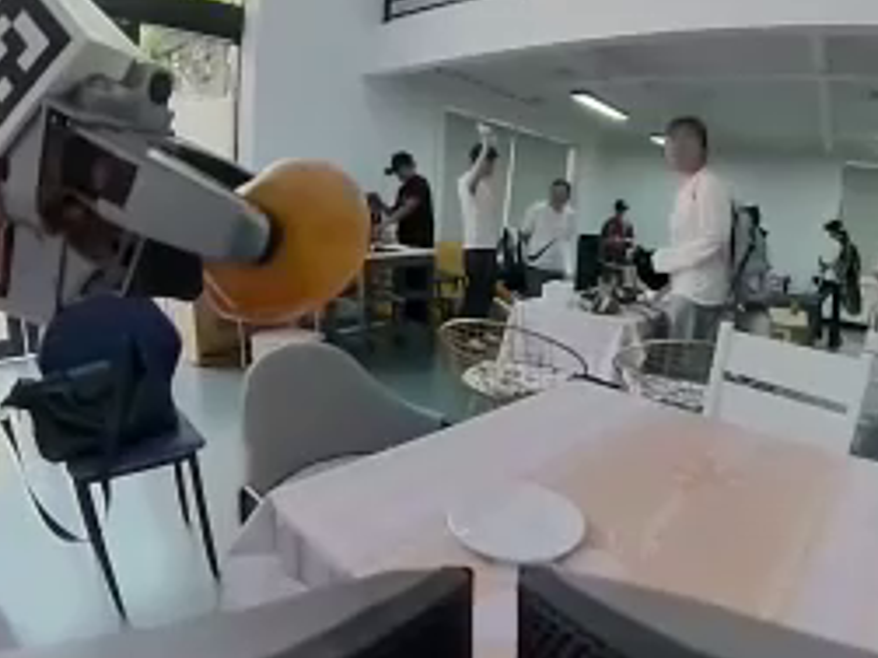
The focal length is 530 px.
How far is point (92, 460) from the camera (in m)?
1.121
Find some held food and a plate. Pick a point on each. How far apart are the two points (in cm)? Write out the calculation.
Held food: at (295, 239), depth ≈ 22.2 cm
Plate: at (522, 523), depth ≈ 55.8 cm
Difference across the image ≈ 28.4 cm
Depth difference = 55.8 − 22.2 = 33.6 cm
Straight-line distance = √(difference across the image² + depth difference²) = √(28.4² + 33.6²) = 44.0 cm
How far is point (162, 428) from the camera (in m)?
1.328
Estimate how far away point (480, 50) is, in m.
3.954
